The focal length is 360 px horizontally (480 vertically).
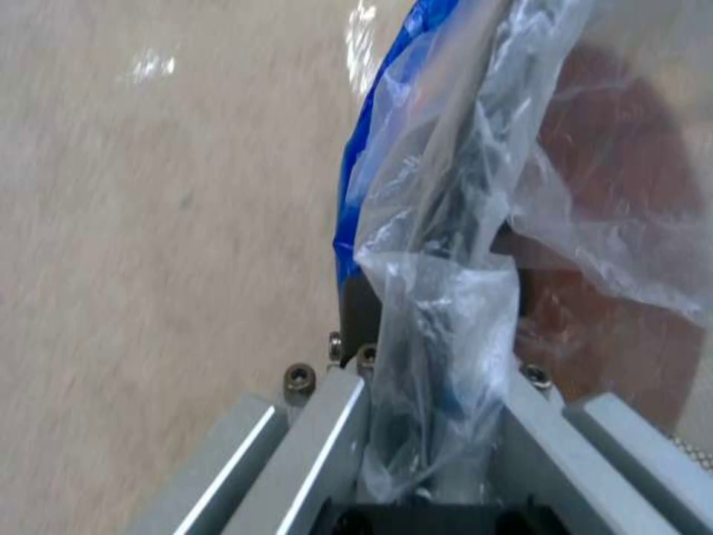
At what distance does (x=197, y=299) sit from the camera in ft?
1.32

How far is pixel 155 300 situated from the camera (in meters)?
0.39

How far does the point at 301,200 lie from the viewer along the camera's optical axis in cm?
42.6

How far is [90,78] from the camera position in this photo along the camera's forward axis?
37.5 centimetres

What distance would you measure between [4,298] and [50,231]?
0.217 ft

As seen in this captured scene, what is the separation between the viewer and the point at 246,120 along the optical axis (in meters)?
0.41

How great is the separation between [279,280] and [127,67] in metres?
0.23

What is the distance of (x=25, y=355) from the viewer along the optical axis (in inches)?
14.48

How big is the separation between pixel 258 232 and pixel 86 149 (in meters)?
0.19

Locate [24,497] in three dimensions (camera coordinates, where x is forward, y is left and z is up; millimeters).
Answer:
(372, 345, -181)

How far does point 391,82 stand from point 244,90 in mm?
321

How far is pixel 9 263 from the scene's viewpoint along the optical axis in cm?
36.3

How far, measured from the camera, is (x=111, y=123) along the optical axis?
1.249ft

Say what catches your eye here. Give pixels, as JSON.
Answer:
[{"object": "liner", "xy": [445, 223]}]

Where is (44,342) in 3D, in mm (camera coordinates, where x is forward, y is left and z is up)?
(371, 324, -60)
